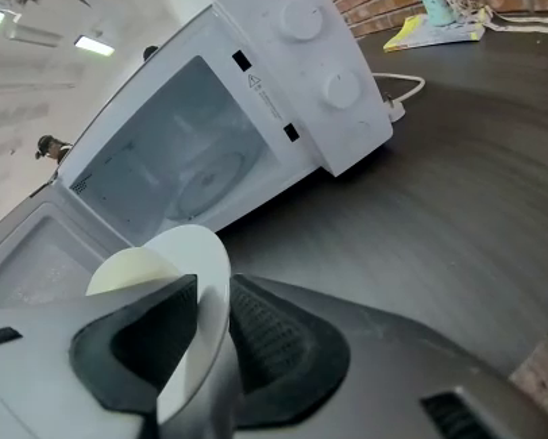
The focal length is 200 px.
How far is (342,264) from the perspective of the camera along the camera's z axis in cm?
20.3

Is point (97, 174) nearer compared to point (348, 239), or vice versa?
point (348, 239)

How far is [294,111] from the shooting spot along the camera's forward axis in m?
0.202

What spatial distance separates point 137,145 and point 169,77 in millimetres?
350

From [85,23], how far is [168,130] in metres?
3.179

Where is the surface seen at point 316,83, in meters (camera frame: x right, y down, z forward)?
(0.050, -0.132, 0.180)

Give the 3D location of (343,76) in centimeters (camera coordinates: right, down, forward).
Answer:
(7.4, -13.0, 16.8)

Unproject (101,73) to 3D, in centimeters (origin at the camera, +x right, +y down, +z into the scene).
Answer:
(-345.5, -297.2, 249.6)

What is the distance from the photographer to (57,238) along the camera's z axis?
185mm

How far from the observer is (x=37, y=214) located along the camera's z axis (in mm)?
157

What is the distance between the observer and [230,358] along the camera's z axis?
7.35 inches

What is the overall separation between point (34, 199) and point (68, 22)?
3050 mm

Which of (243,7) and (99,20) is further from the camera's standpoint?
(99,20)

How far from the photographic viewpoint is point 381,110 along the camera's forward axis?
0.214 metres

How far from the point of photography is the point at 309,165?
10.81 inches

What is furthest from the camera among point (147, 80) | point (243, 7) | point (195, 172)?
point (195, 172)

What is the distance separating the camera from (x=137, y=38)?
2.406m

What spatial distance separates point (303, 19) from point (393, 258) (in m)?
0.220

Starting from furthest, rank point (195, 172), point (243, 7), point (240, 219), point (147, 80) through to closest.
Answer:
point (195, 172) > point (240, 219) > point (147, 80) > point (243, 7)

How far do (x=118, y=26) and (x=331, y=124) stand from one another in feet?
14.875

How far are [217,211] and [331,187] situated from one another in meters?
0.164

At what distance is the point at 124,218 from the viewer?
0.310 meters

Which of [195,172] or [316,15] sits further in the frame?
[195,172]
